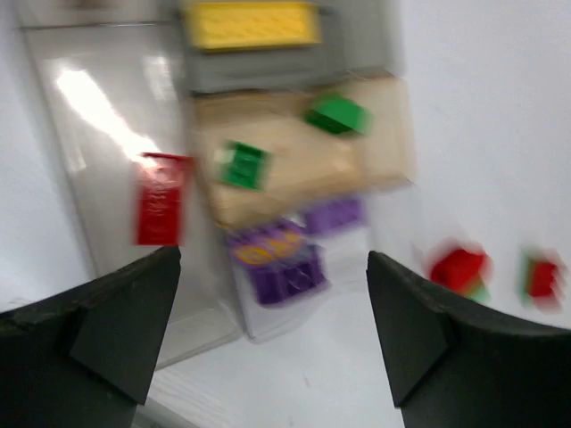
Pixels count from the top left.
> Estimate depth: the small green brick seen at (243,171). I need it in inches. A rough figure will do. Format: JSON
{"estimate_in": 11}
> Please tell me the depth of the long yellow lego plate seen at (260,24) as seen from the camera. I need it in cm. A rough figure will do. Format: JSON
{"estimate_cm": 26}
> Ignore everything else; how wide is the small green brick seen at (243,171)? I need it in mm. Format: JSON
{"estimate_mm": 28}
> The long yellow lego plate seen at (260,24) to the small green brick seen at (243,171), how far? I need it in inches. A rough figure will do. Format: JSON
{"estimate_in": 4}
